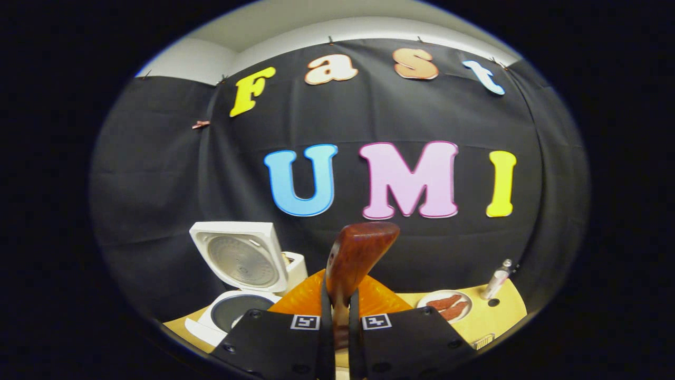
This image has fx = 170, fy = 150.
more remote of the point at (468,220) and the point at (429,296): the point at (468,220)
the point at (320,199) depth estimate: 25.5 in
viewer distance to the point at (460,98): 18.6 in
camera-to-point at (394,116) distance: 21.7 in
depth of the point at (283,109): 24.5 in
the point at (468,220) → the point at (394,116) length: 21.6 in
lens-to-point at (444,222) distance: 21.6 in
